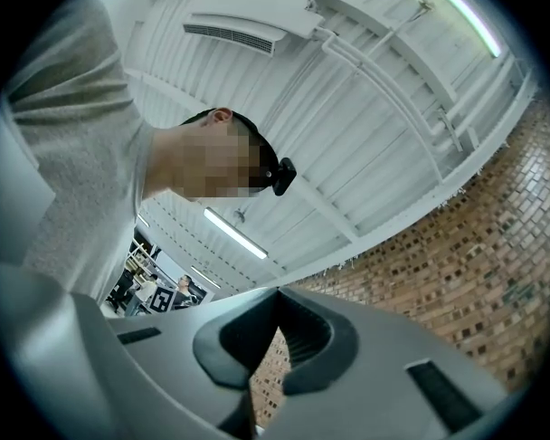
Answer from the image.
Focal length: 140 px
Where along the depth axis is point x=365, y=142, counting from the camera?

104.5 centimetres

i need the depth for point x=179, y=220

321.3 centimetres

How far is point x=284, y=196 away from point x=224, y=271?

331.2 centimetres

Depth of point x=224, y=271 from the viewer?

391.7 centimetres

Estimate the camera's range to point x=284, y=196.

174.2 centimetres

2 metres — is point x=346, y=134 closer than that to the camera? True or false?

True

